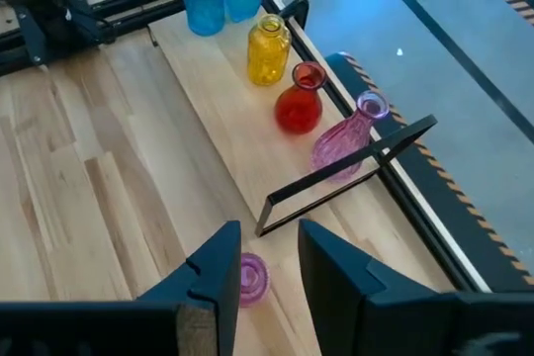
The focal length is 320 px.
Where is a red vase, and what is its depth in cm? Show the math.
Position in the image: (298, 105)
Endpoints: (295, 134), (303, 62)
Span in pixels = sqrt((303 - 295)^2 + (134 - 62)^2) = 72 px
Actual span ≈ 10.2 cm
Distance from the camera = focal length * actual span / span in pixels = 320 * 10.2 / 72 = 45.3 cm
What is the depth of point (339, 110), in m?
0.53
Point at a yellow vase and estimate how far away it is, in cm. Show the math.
Position in the image: (269, 35)
Endpoints: (249, 48), (289, 50)
Span in pixels = sqrt((289 - 249)^2 + (50 - 48)^2) = 40 px
Actual span ≈ 5.7 cm
Distance from the camera = focal length * actual span / span in pixels = 320 * 5.7 / 40 = 45.6 cm
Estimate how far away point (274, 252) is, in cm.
46.0
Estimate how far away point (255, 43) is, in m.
0.45
